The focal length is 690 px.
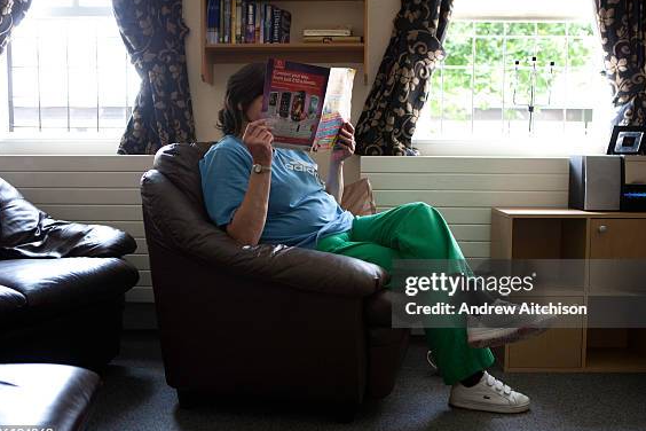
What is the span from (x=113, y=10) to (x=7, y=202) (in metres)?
1.07

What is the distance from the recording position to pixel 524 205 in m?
3.05

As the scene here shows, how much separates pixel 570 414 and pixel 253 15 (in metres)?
2.13

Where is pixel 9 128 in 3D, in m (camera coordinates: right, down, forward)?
(-1.64, -0.45, 3.63)

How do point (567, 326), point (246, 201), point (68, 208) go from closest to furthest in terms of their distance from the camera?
point (246, 201) → point (567, 326) → point (68, 208)

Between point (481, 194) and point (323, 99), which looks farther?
point (481, 194)

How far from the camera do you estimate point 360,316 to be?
76.1 inches

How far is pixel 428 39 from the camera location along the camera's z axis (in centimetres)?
318

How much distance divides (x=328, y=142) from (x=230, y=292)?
568 mm

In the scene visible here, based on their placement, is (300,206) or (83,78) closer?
(300,206)

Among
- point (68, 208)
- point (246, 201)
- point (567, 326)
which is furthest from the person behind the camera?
point (68, 208)

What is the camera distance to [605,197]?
2.81 meters

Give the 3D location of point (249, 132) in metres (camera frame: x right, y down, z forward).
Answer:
(-0.21, -0.23, 1.95)

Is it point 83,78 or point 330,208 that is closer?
point 330,208

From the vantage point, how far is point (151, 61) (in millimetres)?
3261

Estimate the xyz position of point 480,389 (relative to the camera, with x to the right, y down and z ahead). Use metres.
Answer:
(0.49, 0.54, 2.15)

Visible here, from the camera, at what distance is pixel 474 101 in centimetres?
351

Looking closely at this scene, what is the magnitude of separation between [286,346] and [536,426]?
78 centimetres

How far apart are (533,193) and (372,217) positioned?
3.51 ft

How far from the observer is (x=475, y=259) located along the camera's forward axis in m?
3.07

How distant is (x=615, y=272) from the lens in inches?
108

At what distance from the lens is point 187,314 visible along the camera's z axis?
80.3 inches

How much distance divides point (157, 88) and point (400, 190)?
4.07ft
